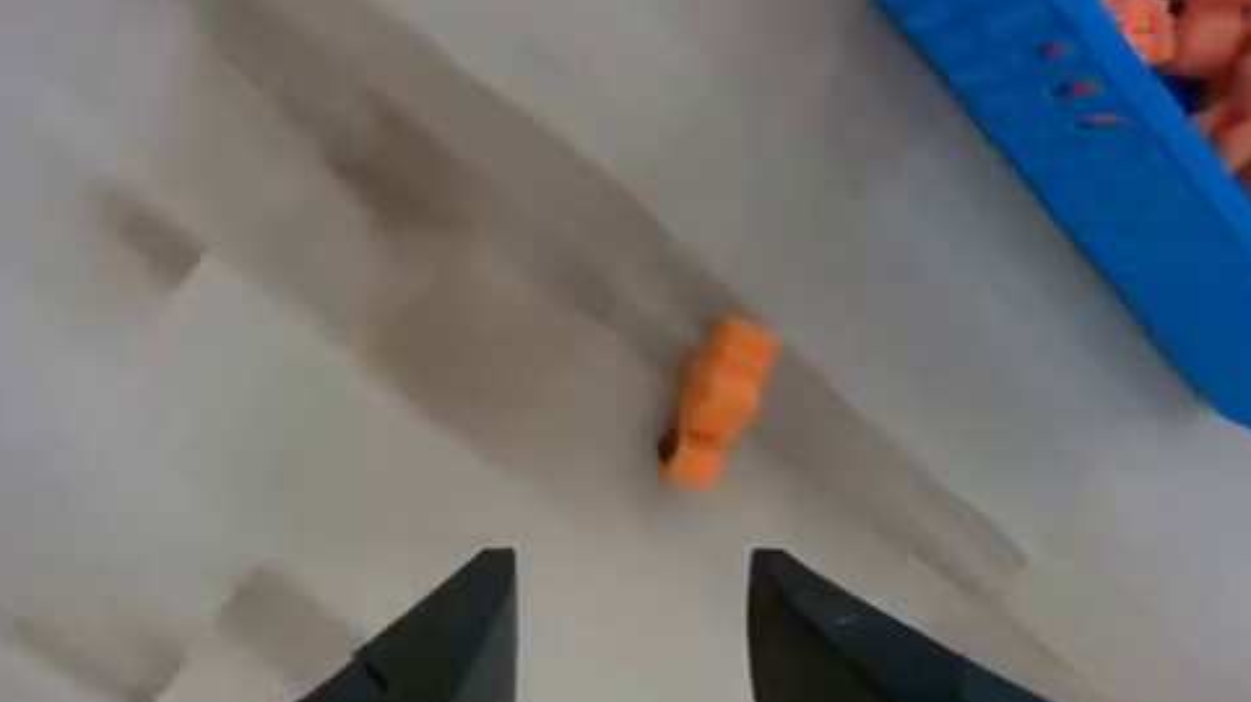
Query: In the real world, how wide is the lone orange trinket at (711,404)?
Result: I'd estimate 0.7 in.
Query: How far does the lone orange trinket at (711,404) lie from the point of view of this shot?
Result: Around 6.4 in.
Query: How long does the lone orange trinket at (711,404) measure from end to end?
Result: It's about 1.4 in long.
